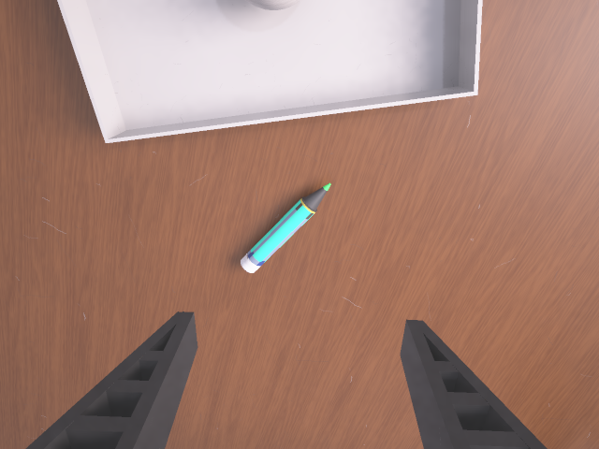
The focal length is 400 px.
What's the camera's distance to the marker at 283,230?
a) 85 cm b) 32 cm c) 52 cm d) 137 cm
b

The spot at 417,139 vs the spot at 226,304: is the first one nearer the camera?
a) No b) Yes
b

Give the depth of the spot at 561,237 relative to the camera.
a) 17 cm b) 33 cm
b

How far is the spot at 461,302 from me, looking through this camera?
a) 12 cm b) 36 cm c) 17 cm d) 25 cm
b

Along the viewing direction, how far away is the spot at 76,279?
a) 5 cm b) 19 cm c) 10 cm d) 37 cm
d

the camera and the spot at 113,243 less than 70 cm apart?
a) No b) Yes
b

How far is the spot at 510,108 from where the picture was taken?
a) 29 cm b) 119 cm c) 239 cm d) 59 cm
a

